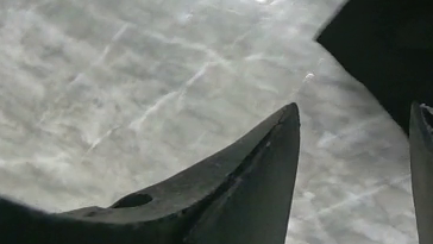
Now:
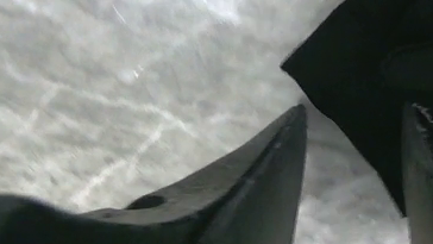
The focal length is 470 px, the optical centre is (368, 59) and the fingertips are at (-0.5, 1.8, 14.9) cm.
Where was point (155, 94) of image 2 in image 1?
[203, 34]
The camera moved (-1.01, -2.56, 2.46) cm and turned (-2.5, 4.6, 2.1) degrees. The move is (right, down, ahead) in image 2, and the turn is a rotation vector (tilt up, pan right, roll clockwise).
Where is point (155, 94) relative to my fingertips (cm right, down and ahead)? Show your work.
Same point in image 1: (203, 34)
Lens distortion: small
Corrected for the turn = (203, 34) rotated by (2.5, -4.6, -2.1) degrees = (157, 19)
Parallax in y = 19 - 94 = -75 px
Pixels from centre = 19 - 59 = -40 px
Depth = (focal length * move down - pixels from centre * move ahead) / parallax = (470 * (-2.56) - (-40) * 2.46) / (-75) = (-1203.2 - (-98.4)) / (-75) = -1104.8 / (-75) = 14.7 cm
Right of the camera = (x - centre x) * depth / focal length = (155 - 368) * 14.7 / 470 = -6.7 cm
Down from the camera = (y - centre y) * depth / focal length = (94 - 59) * 14.7 / 470 = 1.1 cm
Offset = (right, down, depth) - fingertips = (-6.7, 1.1, 14.7) - (-0.5, 1.8, 14.9) = (-6.2, -0.7, -0.2) cm
Between the fingers? no
